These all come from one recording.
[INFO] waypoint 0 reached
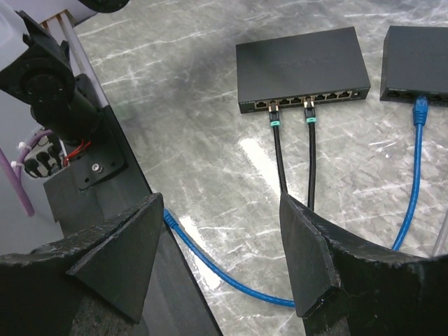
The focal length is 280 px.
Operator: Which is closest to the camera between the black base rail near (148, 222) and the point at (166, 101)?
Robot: the black base rail near (148, 222)
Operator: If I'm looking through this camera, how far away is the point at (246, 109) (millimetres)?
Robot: 361 mm
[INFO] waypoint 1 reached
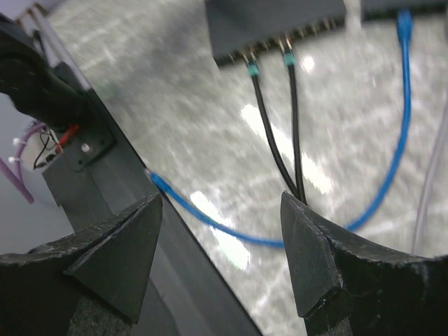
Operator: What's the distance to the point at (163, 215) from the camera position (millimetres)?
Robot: 316 mm
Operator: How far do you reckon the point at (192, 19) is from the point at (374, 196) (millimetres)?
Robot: 338 mm
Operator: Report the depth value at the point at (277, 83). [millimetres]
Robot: 325 mm
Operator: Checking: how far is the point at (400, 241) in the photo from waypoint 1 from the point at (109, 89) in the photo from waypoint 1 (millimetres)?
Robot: 408 mm
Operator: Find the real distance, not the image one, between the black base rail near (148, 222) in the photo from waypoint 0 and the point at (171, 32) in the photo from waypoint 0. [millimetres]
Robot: 422 mm
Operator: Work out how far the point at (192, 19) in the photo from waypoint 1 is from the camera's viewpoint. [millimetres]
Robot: 397 mm
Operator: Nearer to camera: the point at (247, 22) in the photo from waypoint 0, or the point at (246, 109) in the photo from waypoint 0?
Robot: the point at (246, 109) in the photo from waypoint 0
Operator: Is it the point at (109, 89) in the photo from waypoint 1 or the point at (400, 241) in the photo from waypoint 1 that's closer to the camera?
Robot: the point at (400, 241) in the photo from waypoint 1
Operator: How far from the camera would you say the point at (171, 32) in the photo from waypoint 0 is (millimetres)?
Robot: 457 mm
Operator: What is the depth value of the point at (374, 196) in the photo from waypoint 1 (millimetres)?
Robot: 259 mm
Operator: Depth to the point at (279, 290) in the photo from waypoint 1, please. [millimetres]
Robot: 259 mm
